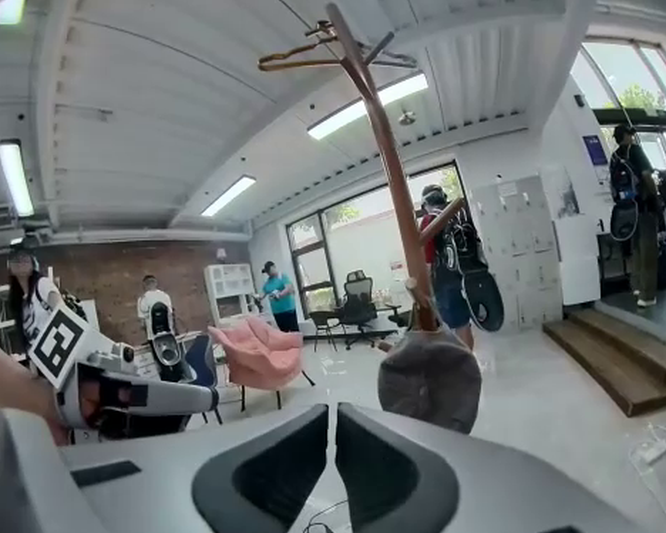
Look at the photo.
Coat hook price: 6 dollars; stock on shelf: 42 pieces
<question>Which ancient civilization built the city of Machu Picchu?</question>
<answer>The Inca</answer>
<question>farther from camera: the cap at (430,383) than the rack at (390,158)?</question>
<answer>no</answer>
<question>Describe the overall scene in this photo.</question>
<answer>A bright, white-ceilinged room with large windows and a brick wall is seen past a gripper's dark jaws. Several people stand around, some wearing bulky backpacks, among a pink armchair, an office chair and a wooden coat stand. Wooden steps lead up to a raised area on the right.</answer>
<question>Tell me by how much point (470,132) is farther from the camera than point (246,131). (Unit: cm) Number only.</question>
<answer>50</answer>
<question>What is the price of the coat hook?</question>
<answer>6 dollars</answer>
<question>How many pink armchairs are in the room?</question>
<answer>One</answer>
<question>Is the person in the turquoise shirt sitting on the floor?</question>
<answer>No</answer>
